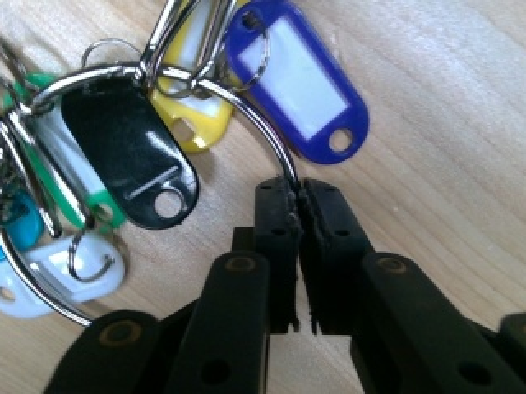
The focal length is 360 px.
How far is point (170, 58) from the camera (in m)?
0.094
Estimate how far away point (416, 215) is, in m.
0.108
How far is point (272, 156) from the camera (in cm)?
10.3
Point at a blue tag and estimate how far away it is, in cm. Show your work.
Position in the image: (304, 94)
Edge pixels: (261, 106), (331, 57)
Apparent size = √((331 - 261)² + (106 - 57)²) = 85 px
Actual size ≈ 2.2 cm
Depth = focal length · actual size / apparent size = 360 · 2.2 / 85 = 9.3 cm
